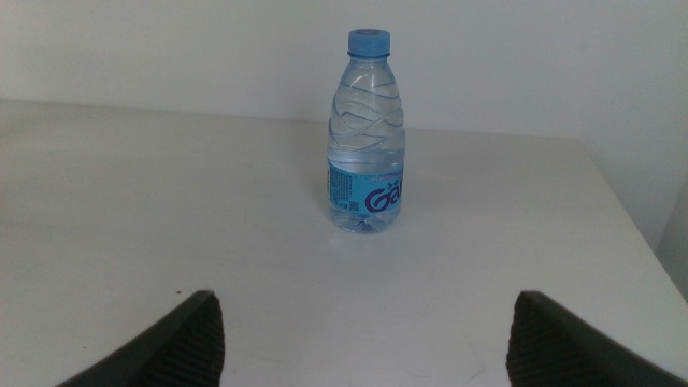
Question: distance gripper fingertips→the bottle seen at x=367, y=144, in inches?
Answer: 10.7

